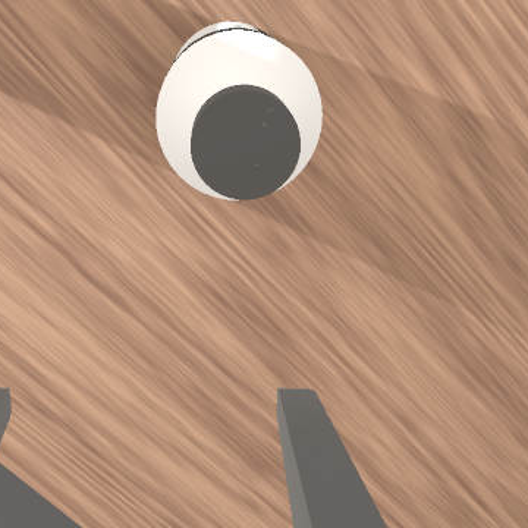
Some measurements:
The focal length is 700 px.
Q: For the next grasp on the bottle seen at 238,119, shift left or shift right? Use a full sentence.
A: To grasp the bottle seen at 238,119, the jaws have to slide right.
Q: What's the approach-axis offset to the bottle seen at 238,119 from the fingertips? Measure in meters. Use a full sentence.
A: Looking down the gripper's axis, the fingertips are behind the bottle seen at 238,119 by 0.086 meters.
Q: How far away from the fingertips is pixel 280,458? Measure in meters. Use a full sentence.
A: Pixel 280,458 sits 0.298 meters from the gripper's fingertips.
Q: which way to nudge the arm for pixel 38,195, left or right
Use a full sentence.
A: Relative to the end effector, pixel 38,195 falls on the left.
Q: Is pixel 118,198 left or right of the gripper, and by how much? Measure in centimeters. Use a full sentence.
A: Compared with the fingertips, pixel 118,198 sits off to the side by 3.2 centimeters to the left.
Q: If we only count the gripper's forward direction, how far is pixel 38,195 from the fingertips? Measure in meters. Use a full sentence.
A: The approach-axis offset between the TCP and pixel 38,195 is 0.231 meters.
